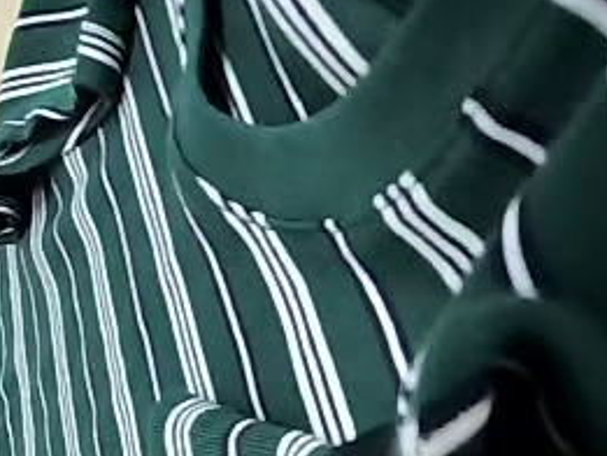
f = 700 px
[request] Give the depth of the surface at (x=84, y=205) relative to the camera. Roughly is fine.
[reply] Close to 9 inches.
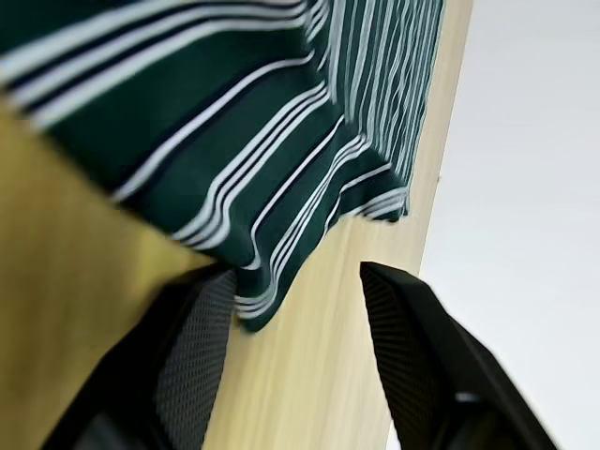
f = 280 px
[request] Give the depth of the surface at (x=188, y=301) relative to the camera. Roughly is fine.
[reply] Close to 3 inches.
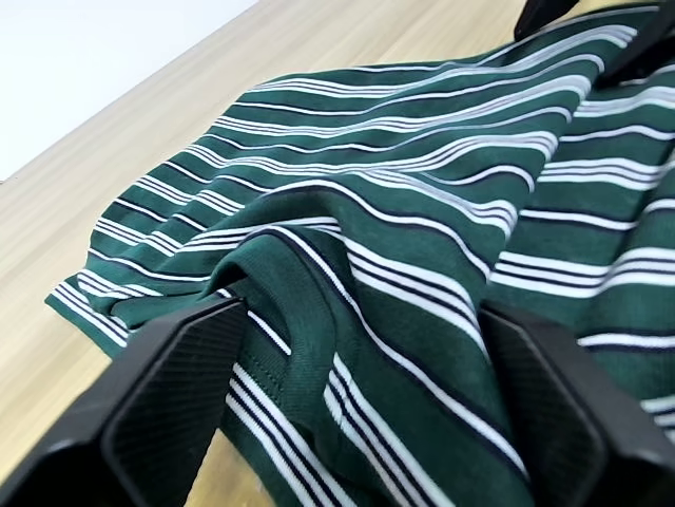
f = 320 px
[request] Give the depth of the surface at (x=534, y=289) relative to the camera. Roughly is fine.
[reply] Close to 4 inches.
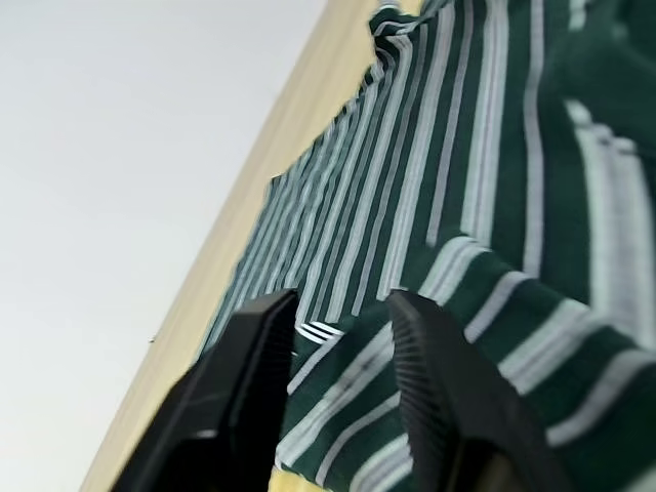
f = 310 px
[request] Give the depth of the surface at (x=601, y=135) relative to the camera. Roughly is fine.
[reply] Close to 3 inches.
